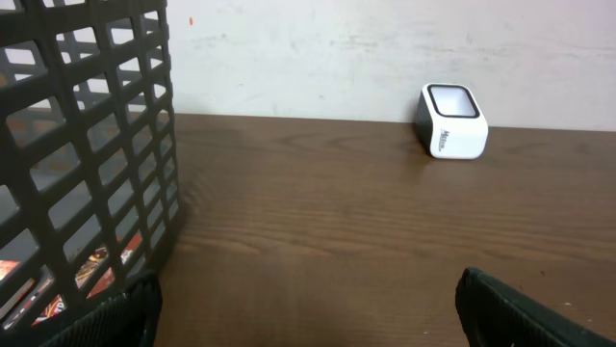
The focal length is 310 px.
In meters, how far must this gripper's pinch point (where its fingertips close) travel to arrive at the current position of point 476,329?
0.048

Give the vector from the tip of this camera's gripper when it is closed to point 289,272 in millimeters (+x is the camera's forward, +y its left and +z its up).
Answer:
(207, 19, -61)

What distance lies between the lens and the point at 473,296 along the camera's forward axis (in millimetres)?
85

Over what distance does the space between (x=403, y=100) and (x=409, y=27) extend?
12.9 cm

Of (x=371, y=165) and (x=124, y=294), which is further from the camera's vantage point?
(x=371, y=165)

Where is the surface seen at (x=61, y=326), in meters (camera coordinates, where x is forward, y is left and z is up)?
(0.062, 0.050, -0.030)

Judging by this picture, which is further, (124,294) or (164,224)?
(164,224)

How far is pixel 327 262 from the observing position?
315 mm

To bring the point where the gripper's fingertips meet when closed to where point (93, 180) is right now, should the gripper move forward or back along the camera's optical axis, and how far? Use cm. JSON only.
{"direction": "forward", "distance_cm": 7.1}

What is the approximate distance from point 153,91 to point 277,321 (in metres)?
0.204

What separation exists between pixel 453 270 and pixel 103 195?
0.307 m

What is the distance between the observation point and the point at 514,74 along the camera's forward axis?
569mm

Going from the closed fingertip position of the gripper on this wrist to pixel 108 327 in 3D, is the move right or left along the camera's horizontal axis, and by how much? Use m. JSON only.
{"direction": "left", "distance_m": 0.046}

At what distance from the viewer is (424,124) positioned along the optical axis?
0.525m

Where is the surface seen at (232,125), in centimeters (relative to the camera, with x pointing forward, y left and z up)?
(58.0, 14.4, 8.9)

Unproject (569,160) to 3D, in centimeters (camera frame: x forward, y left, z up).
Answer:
(51.5, -43.2, 2.2)

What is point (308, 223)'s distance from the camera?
36.4 cm

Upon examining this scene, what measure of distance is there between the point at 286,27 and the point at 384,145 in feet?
0.861

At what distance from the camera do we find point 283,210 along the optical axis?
38.1cm

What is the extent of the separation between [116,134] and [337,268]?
222mm

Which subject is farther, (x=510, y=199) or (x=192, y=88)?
(x=192, y=88)

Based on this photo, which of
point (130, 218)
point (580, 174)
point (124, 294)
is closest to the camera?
point (124, 294)

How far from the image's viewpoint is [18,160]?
0.394 ft

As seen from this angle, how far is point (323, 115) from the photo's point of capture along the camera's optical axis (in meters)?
0.618

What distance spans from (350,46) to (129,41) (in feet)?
1.417

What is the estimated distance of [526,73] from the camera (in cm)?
56.8

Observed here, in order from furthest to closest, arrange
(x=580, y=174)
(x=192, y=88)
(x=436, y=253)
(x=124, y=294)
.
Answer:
1. (x=192, y=88)
2. (x=580, y=174)
3. (x=436, y=253)
4. (x=124, y=294)
